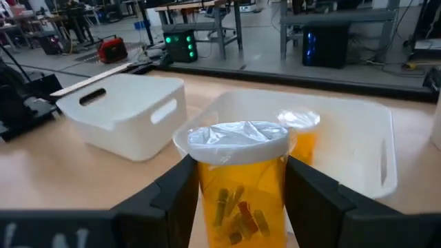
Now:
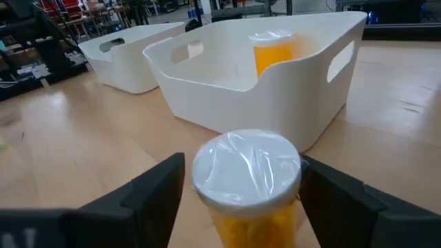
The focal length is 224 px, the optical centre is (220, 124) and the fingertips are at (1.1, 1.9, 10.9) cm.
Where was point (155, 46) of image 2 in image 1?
[183, 131]
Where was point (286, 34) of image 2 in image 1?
[315, 118]
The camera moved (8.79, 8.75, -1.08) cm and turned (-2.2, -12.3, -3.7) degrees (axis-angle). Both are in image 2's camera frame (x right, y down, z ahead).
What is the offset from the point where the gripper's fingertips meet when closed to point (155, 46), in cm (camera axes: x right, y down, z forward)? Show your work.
Same point in image 1: (183, 131)
Lens distortion: small
Corrected for the turn = (183, 131) rotated by (2.2, 12.3, 3.7) degrees = (231, 122)
Shift in x = 231 − 155 = 76 px
Pixels from centre = 231 − 220 = 11 px
Depth = (focal length × move right − pixels from centre × move ahead) ÷ shift = (224 × 8.79 − 11 × (-1.08)) ÷ 76 = (1968.96 − (-11.88)) ÷ 76 = 1980.84 ÷ 76 = 26.1 cm
Right of the camera = (x − centre x) × depth ÷ focal length = (155 − 220) × 26.1 ÷ 224 = -7.6 cm
Down from the camera = (y − centre y) × depth ÷ focal length = (46 − 124) × 26.1 ÷ 224 = -9.1 cm
Offset = (right, down, depth) − fingertips = (-7.6, -9.1, 26.1) − (1.1, 1.9, 10.9) = (-8.7, -11.0, 15.2) cm
Would the fingertips close on that exact spot? no
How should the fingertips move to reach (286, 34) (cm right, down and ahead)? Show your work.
Same point in image 1: (315, 118)
Lens distortion: small
Corrected for the turn = (315, 118) rotated by (2.2, 12.3, 3.7) degrees = (379, 117)
Shift in x = 379 − 286 = 93 px
Pixels from centre = 379 − 220 = 159 px
Depth = (focal length × move right − pixels from centre × move ahead) ÷ shift = (224 × 8.79 − 159 × (-1.08)) ÷ 93 = (1968.96 − (-171.72)) ÷ 93 = 2140.68 ÷ 93 = 23.0 cm
Right of the camera = (x − centre x) × depth ÷ focal length = (286 − 220) × 23.0 ÷ 224 = 6.8 cm
Down from the camera = (y − centre y) × depth ÷ focal length = (34 − 124) × 23.0 ÷ 224 = -9.2 cm
Offset = (right, down, depth) − fingertips = (6.8, -9.2, 23.0) − (1.1, 1.9, 10.9) = (5.7, -11.1, 12.1) cm
Would the fingertips close on that exact spot? no
